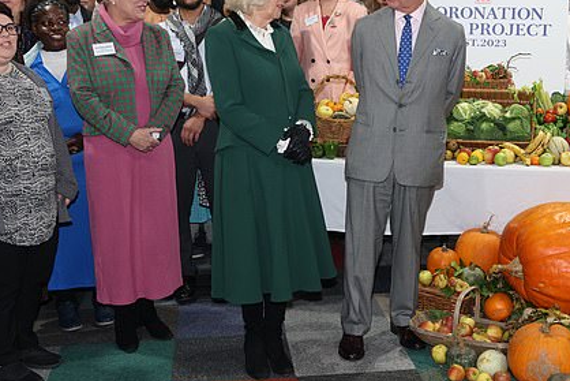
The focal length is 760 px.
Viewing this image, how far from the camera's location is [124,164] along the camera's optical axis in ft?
10.6

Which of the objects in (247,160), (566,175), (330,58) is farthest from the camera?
(330,58)

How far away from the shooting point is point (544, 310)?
3.11 meters

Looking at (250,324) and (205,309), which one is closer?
(250,324)

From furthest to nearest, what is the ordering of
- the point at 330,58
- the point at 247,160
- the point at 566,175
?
the point at 330,58 → the point at 566,175 → the point at 247,160

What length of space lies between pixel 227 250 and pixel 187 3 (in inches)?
61.6

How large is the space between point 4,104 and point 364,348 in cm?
180

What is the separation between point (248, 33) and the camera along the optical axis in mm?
2836

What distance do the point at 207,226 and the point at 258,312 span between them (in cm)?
270

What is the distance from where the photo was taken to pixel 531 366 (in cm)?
289

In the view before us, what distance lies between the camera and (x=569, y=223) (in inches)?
122

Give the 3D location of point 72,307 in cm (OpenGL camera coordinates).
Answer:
(-102, -57, -376)

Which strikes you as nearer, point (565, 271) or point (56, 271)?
point (565, 271)

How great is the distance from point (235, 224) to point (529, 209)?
1.37m

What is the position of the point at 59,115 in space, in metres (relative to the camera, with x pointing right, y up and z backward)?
(-0.99, 0.33, -3.41)

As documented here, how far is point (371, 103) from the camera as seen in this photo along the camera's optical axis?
10.0ft

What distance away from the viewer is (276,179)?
2.95 metres

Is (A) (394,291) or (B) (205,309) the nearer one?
(A) (394,291)

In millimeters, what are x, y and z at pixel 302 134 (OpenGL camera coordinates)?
(65, 210, -2840)

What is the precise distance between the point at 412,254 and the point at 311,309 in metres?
0.87

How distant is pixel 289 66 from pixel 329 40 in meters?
1.94

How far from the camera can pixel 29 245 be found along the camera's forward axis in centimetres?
297

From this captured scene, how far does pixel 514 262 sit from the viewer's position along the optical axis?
323 cm
